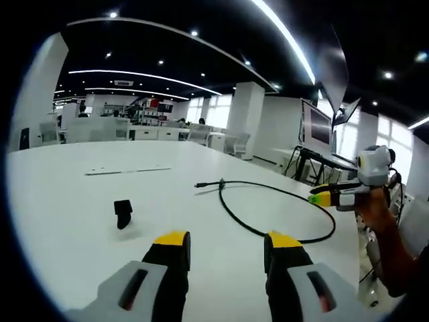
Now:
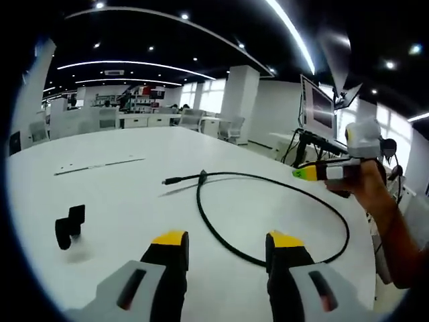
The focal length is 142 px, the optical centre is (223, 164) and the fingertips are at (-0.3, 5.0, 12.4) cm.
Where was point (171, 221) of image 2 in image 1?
[199, 218]
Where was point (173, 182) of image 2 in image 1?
[201, 186]
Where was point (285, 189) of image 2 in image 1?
[286, 196]
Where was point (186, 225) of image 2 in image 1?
[208, 222]
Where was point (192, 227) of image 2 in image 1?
[213, 224]
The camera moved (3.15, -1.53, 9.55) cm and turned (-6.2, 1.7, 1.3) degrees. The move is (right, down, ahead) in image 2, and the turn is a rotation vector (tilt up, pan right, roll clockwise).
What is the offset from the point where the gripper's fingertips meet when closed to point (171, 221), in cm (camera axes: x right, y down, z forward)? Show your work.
Match in image 1: (199, 218)
Lens distortion: too large to triangulate
Depth by eye ≈ 17.8 cm
Right of the camera ≈ -7.3 cm
Down from the camera ≈ 7.9 cm
From the fingertips = (right, down, depth) − fingertips = (-7.3, 7.9, 17.8) − (-0.3, 5.0, 12.4) = (-7.0, 2.9, 5.4) cm
Is that point where the fingertips would close? no
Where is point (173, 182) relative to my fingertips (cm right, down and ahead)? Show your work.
Match in image 1: (201, 186)
Lens distortion: too large to triangulate
Depth by eye ≈ 24.0 cm
Right of the camera ≈ -9.0 cm
Down from the camera ≈ 3.2 cm
From the fingertips = (right, down, depth) − fingertips = (-9.0, 3.2, 24.0) − (-0.3, 5.0, 12.4) = (-8.7, -1.8, 11.6) cm
Is that point where the fingertips would close? no
